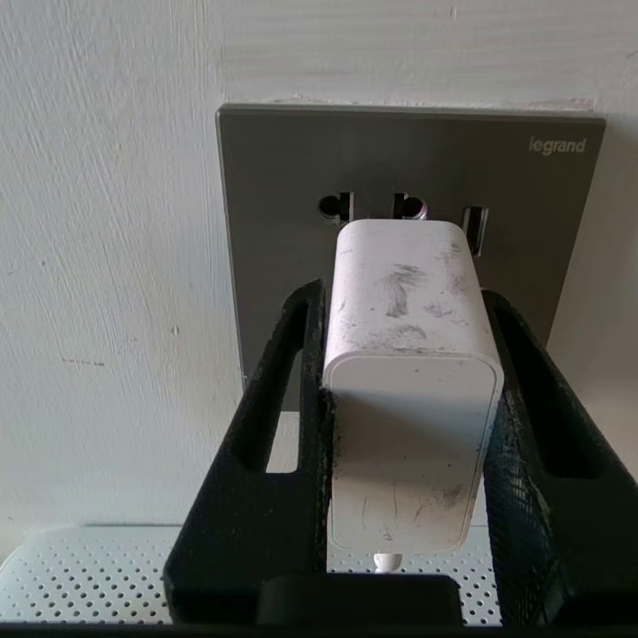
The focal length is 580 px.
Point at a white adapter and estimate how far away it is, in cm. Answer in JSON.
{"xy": [412, 361], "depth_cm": 9.2}
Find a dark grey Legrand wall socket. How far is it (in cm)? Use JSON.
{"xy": [325, 165], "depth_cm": 13.5}
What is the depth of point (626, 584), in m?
0.064
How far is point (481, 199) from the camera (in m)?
0.140
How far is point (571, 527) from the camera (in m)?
0.071
